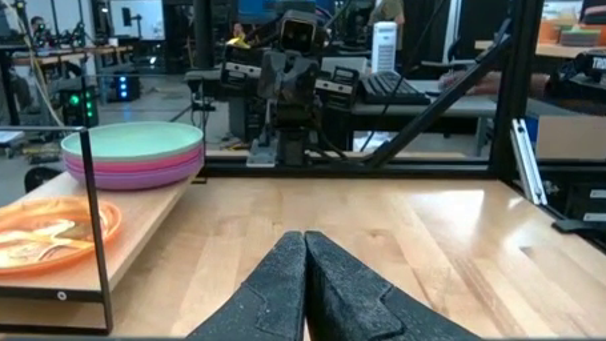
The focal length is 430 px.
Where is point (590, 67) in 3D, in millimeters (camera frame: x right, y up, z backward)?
(553, 199, -884)

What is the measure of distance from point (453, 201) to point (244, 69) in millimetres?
371

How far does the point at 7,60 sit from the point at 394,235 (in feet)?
14.91

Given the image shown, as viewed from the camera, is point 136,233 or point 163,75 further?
point 163,75

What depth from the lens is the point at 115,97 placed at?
14.419 feet

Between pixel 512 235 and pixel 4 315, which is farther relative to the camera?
pixel 512 235

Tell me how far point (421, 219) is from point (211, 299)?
0.33m

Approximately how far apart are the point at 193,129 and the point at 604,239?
58.3 centimetres

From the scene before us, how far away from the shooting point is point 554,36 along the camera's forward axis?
2.70 metres

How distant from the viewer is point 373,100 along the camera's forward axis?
111.9 cm

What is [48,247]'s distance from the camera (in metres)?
0.39

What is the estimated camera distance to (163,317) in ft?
1.25

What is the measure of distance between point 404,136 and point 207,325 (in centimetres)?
73.0

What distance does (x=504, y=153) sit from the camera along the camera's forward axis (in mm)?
777

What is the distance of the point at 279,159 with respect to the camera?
79.4cm

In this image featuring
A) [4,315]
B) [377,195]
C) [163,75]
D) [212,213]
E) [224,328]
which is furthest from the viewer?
[163,75]

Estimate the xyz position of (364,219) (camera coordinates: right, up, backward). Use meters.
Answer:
(0.083, -0.068, -0.608)

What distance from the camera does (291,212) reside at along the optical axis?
623 millimetres

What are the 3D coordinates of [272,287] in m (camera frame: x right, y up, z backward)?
(-0.005, -0.020, -0.074)

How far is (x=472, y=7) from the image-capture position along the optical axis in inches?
147.74

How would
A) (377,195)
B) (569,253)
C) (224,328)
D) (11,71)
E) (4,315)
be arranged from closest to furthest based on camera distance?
(224,328) < (4,315) < (569,253) < (377,195) < (11,71)

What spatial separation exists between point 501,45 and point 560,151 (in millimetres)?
462

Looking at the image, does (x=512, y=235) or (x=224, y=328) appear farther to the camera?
(x=512, y=235)
